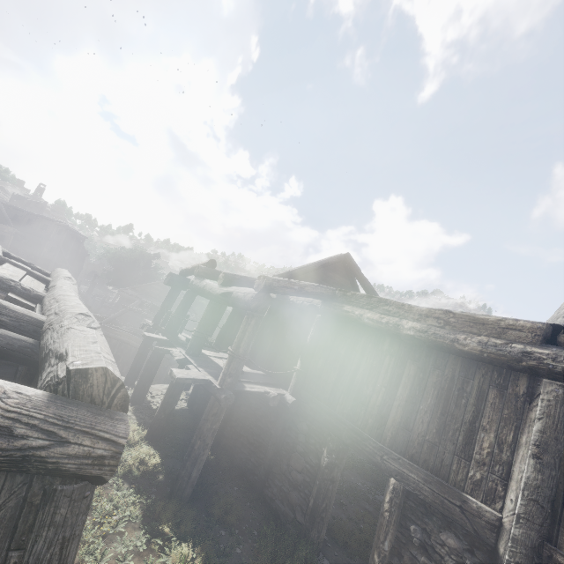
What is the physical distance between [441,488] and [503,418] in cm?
149

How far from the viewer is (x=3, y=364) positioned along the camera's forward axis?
8016mm

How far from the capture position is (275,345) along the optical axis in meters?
8.82

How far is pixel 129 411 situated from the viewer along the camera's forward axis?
9016 millimetres

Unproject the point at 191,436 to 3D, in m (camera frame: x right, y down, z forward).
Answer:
(-2.80, 4.79, 8.73)

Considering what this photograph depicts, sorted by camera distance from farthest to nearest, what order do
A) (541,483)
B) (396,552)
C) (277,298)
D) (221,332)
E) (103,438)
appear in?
(221,332)
(277,298)
(396,552)
(541,483)
(103,438)

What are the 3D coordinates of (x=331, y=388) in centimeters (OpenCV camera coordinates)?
(119, 253, 673)

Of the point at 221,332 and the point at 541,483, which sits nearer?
the point at 541,483

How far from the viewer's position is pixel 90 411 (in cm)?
186

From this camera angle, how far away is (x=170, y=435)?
27.5 ft

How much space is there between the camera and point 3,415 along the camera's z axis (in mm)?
1518

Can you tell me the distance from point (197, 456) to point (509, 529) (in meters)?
5.36

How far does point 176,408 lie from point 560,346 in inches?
429

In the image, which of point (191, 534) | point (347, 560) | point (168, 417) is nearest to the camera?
point (191, 534)

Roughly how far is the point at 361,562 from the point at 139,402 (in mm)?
7744

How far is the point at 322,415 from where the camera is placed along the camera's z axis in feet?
21.7

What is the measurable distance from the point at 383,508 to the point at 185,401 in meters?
8.61

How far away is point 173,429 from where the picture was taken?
28.8 ft

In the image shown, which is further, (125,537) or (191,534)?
(191,534)

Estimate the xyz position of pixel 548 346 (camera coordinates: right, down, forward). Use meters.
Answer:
(4.12, 1.00, 4.36)

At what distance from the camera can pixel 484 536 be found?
396 cm

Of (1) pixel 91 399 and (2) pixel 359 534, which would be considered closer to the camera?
(1) pixel 91 399

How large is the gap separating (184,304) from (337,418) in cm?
640
